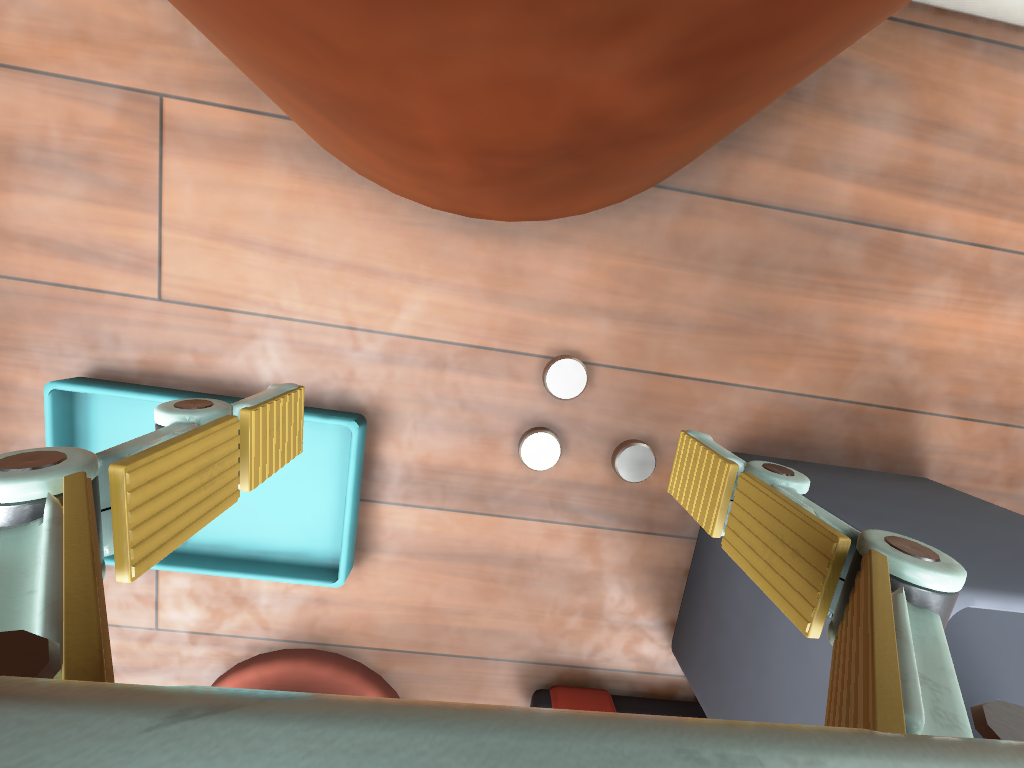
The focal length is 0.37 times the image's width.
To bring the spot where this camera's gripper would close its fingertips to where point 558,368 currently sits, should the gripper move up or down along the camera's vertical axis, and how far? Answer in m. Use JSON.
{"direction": "up", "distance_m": 0.039}

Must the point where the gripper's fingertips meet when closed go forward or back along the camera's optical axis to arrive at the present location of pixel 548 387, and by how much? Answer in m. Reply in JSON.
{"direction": "forward", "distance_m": 0.127}

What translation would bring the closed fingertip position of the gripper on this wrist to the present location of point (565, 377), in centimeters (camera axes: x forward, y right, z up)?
(12.6, 5.0, 3.2)

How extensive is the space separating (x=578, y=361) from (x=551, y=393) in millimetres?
33

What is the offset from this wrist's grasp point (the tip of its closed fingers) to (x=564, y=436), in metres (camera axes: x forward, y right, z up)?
(0.145, 0.052, -0.017)

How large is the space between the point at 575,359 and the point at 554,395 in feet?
0.107

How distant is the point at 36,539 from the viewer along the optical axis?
8.2 centimetres

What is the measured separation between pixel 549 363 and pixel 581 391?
0.111 ft

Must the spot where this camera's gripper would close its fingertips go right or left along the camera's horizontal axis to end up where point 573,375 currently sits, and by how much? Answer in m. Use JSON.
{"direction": "right", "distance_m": 0.057}

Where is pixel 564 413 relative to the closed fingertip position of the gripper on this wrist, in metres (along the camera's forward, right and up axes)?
(0.142, 0.051, 0.003)

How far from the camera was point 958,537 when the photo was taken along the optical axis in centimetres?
23.4

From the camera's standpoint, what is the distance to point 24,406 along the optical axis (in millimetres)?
317

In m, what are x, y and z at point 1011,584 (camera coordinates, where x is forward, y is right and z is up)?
(0.187, 0.226, -0.091)

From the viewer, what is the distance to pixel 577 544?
0.362 meters

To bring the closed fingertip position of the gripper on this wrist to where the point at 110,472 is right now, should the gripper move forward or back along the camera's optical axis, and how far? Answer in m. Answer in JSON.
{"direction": "back", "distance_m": 0.100}

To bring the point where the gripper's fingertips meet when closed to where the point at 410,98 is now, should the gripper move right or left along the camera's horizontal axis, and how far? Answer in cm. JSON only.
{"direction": "left", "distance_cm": 2.6}

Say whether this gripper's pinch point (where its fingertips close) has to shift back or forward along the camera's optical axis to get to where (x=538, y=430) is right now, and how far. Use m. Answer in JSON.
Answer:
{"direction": "forward", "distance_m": 0.134}

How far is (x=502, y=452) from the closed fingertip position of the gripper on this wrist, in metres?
0.148

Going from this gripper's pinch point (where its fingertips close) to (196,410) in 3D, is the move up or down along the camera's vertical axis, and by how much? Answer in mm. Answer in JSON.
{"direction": "up", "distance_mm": 18}

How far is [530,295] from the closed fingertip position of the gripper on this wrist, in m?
0.158
